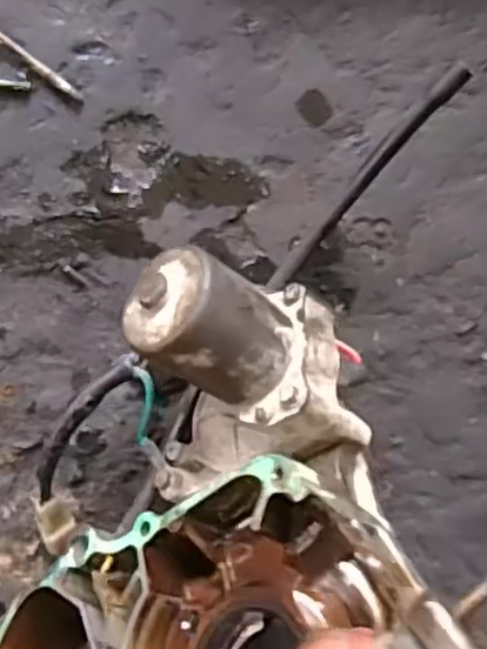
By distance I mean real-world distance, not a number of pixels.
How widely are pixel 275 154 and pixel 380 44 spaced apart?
0.269 ft

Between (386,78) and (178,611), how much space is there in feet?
0.923

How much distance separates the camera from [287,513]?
30.9 centimetres

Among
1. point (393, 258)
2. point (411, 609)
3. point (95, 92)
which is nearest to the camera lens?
point (411, 609)

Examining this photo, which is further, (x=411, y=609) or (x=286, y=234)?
(x=286, y=234)

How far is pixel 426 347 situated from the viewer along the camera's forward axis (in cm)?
42.9

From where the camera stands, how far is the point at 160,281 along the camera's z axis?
0.998 feet

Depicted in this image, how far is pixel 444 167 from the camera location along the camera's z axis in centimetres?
41.0

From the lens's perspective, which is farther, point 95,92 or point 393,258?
point 393,258

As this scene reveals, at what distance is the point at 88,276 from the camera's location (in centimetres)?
39.0

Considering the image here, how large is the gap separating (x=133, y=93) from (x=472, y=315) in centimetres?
21.8

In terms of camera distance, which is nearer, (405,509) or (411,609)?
(411,609)

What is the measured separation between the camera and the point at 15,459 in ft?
1.326

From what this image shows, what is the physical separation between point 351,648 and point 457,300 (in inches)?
8.80

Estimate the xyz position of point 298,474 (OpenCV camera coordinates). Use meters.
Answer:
(0.020, 0.057, 0.309)

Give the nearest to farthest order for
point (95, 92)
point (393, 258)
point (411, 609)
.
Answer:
point (411, 609) < point (95, 92) < point (393, 258)

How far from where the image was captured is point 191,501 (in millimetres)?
335

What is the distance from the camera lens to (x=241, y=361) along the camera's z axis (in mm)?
309

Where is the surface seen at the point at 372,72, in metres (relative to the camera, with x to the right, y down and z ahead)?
(0.069, -0.135, 0.400)

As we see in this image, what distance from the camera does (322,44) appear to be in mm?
393

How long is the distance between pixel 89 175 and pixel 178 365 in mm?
132

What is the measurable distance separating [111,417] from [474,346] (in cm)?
20.0

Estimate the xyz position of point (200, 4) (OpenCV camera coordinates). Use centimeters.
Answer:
(-2.2, -16.6, 37.6)
